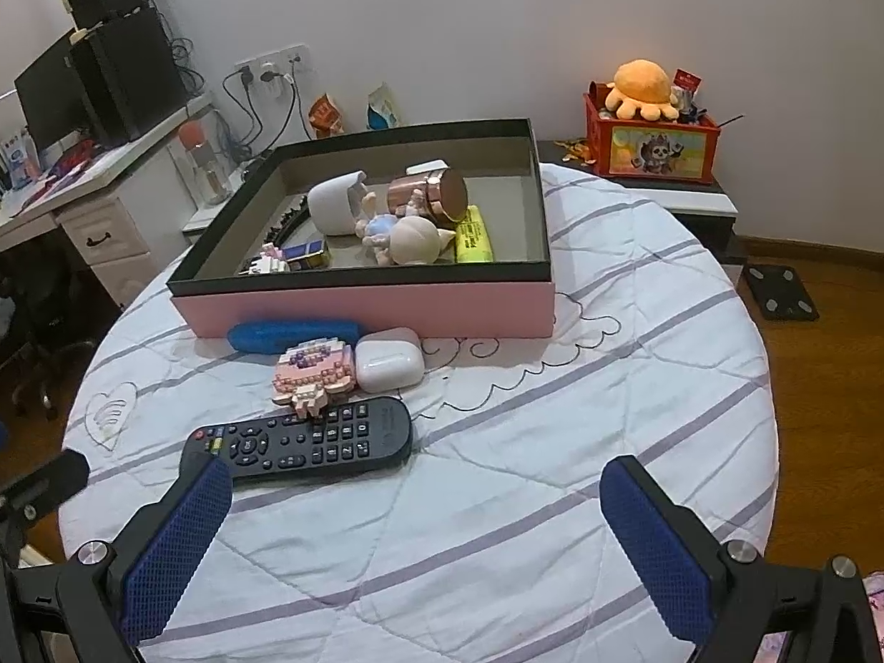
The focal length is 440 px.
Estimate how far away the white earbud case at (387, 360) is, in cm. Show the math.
Real size: about 4.3 cm
Opposite edges: (354, 367), (422, 354)
Apparent size = sqrt((422 - 354)^2 + (367 - 354)^2) = 69 px
Depth = focal length * real size / apparent size = 440 * 4.3 / 69 = 27.4 cm
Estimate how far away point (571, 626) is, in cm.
15.6
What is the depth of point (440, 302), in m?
0.269
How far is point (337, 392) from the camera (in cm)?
25.5
